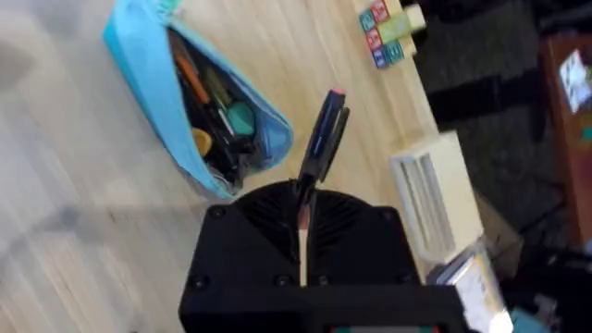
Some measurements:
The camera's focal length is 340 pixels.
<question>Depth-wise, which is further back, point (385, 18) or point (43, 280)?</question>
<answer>Point (385, 18)</answer>
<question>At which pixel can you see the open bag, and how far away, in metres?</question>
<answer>(199, 111), 0.37 meters</answer>
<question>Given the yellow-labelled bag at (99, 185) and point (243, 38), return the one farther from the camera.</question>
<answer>Yellow-labelled bag not visible</answer>
